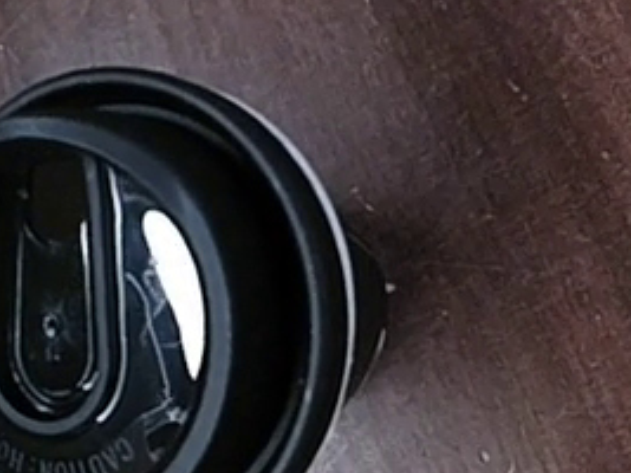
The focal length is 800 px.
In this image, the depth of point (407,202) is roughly 0.24 m.
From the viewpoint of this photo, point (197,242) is 0.11 m away.
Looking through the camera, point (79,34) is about 0.27 m away.
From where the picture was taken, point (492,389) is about 0.23 m away.
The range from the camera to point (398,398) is 0.23 m.
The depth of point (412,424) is 0.23 m.
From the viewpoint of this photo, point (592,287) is 0.22 m away.
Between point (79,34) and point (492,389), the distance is 0.18 m.
